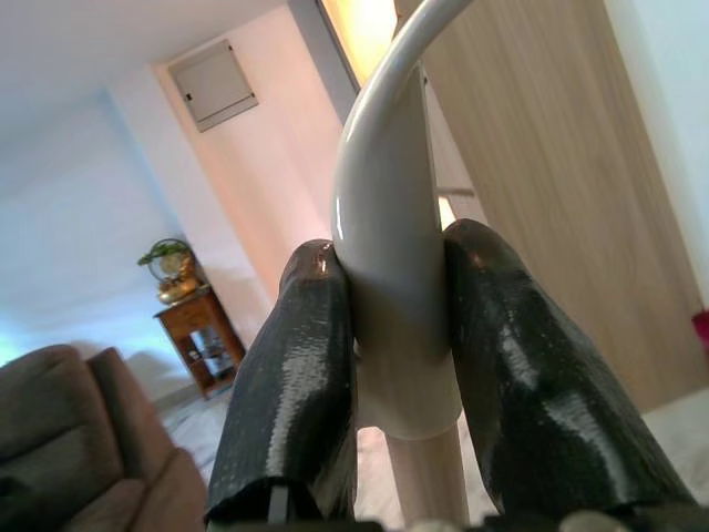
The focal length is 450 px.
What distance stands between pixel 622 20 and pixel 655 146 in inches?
11.82

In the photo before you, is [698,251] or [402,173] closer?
[402,173]

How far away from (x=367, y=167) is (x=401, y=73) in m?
0.015

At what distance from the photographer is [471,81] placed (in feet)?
3.497

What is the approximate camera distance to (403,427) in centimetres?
10.0

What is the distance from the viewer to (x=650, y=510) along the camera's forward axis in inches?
3.36

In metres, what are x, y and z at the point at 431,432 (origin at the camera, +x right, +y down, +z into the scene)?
(0.017, 0.039, 0.098)

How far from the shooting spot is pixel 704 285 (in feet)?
3.667

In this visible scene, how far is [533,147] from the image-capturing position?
3.578 ft

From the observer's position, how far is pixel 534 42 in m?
1.052

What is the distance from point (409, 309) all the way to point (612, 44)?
1243 millimetres

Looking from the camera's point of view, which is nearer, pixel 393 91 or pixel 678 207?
pixel 393 91

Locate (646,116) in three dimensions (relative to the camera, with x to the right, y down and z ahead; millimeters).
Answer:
(691, -330, 1060)

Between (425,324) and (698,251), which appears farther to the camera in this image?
(698,251)

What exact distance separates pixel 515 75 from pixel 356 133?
44.80 inches

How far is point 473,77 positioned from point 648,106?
0.408m

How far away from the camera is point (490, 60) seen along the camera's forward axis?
105.8cm

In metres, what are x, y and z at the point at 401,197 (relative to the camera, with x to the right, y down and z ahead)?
(0.008, -0.010, 0.076)

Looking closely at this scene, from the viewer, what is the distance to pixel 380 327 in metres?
0.085

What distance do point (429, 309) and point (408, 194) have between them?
0.022m

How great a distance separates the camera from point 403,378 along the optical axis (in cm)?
9.1
